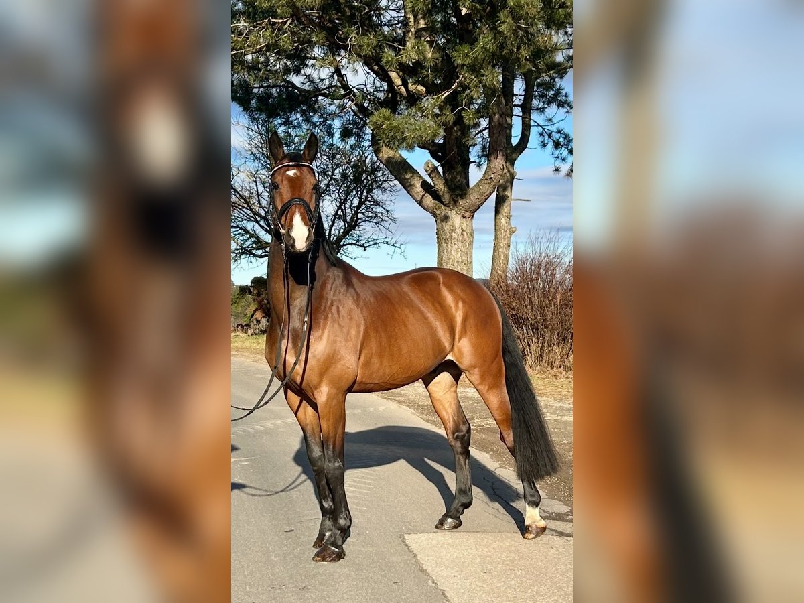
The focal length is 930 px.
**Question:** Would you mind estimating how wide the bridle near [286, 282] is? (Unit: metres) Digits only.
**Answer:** 0.22

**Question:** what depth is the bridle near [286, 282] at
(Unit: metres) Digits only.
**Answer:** 5.09

